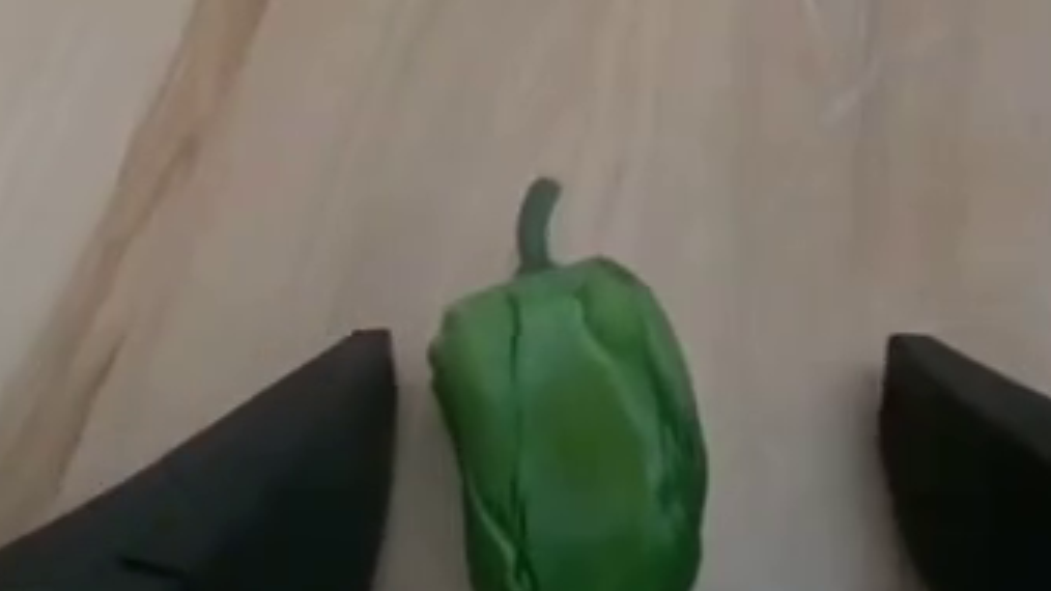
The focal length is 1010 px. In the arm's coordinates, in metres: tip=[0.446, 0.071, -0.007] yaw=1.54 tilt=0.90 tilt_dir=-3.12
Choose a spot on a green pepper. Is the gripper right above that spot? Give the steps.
Green pepper: pixel (573, 455)
Going straight down, the gripper lands at: (653, 378)
Gap right in the picture: about -0.008 m
Gap up in the picture: about -0.014 m
Picture right, in the arm's axes = (cos(yaw), sin(yaw)) = (cos(1.54), sin(1.54)) = (0.031, 1.000)
Picture up, in the arm's axes = (-sin(yaw), cos(yaw)) = (-1.000, 0.031)
Move = gap right * picture right + gap up * picture up = -0.008 * (0.031, 1.000) + (-0.014) * (-1.000, 0.031) = (0.014, -0.008) m
Target = tip + move = (0.446, 0.071) + (0.014, -0.008) = (0.460, 0.063) m
Length of the move = sqrt(0.014^2 + (-0.008)^2) = 0.016 m
Lined up (within 0.02 m)? 0.016 < 0.02, so yes
